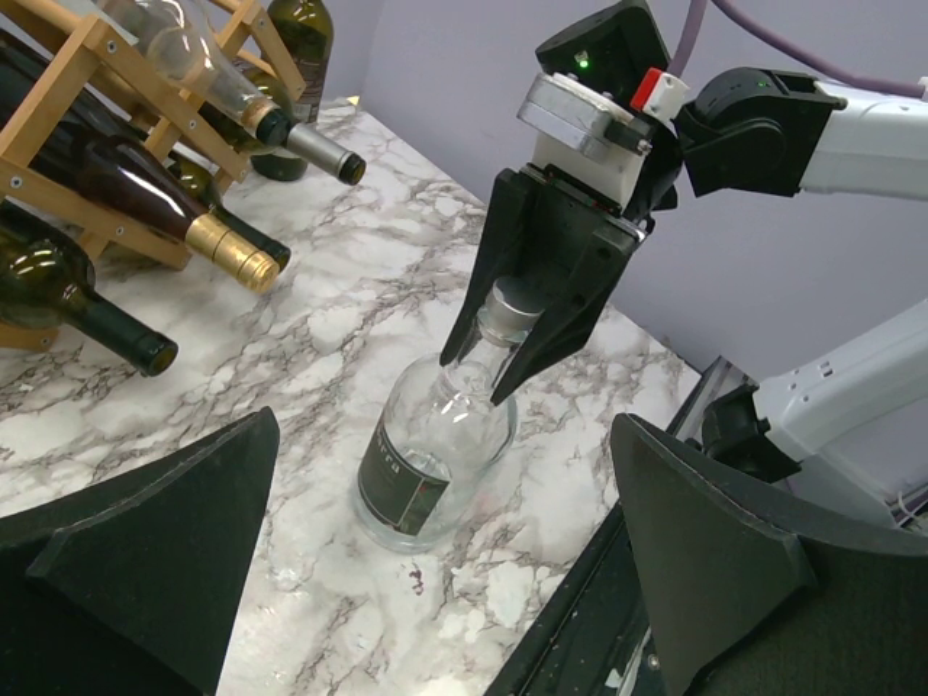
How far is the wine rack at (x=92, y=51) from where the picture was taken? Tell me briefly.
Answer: Depth: 13.8in.
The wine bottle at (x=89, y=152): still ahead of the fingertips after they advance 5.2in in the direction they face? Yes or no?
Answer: yes
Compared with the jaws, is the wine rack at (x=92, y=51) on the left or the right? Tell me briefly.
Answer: Should be left.
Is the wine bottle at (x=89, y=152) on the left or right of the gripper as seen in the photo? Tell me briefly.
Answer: Looks like left.
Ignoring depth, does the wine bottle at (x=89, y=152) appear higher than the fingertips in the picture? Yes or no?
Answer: Yes.
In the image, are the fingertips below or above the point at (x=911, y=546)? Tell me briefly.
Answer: The fingertips appear above the point at (x=911, y=546) in the image.
